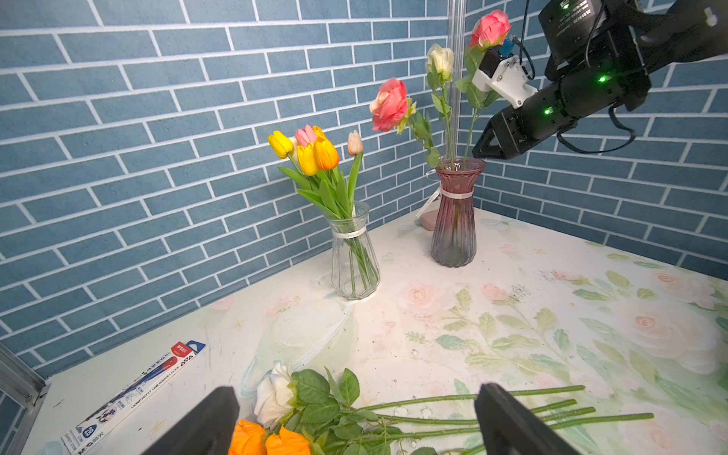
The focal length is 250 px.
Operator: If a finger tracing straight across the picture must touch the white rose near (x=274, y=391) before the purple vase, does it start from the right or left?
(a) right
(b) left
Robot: (b) left
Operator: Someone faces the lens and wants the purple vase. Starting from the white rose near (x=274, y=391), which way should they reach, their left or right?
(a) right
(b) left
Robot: (b) left
